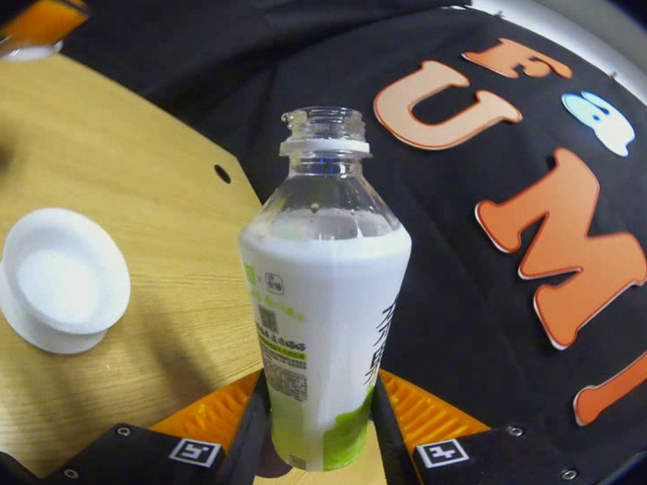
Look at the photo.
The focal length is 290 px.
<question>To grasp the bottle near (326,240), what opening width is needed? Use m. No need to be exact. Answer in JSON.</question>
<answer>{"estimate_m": 0.05}</answer>
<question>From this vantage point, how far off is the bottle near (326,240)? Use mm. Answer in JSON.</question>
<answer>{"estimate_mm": 81}</answer>
